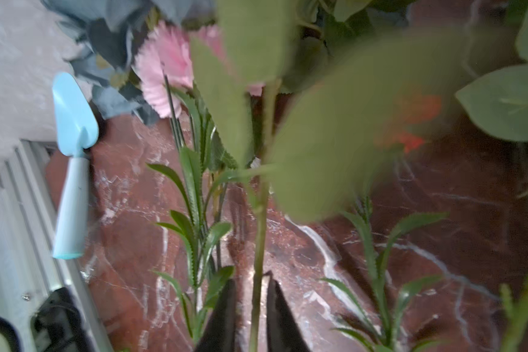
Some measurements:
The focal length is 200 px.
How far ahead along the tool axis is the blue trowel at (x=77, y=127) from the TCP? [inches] 7.0
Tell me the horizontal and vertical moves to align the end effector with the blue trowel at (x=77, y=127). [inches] left by 8.2; up by 0.9
